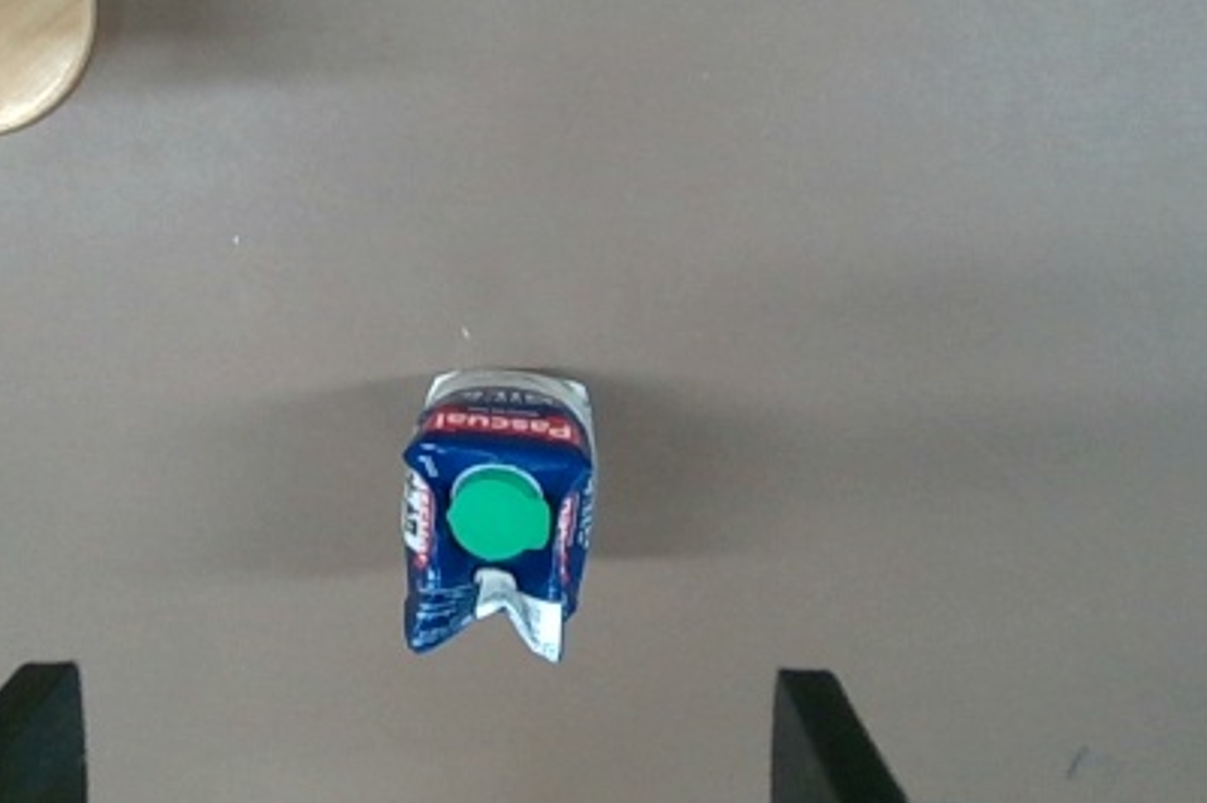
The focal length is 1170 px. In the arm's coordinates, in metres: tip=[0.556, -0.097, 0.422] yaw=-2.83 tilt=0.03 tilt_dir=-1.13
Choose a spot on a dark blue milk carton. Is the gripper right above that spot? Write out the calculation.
Dark blue milk carton: at (502, 463)
Where the gripper would land: (477, 427)
Gap right in the image: about 0.009 m
Gap up in the image: about -0.010 m
Image right, in the arm's axes = (cos(yaw), sin(yaw)) = (cos(-2.83), sin(-2.83)) = (-0.952, -0.307)
Image up, in the arm's axes = (-sin(yaw), cos(yaw)) = (0.307, -0.952)
Move = gap right * image right + gap up * image up = 0.009 * (-0.952, -0.307) + (-0.010) * (0.307, -0.952) = (-0.012, 0.007) m
Target = tip + move = (0.556, -0.097) + (-0.012, 0.007) = (0.544, -0.090) m
Distance to move = sqrt((-0.012)^2 + 0.007^2) = 0.014 m
Lined up (within 0.02 m)? 0.014 < 0.02, so yes
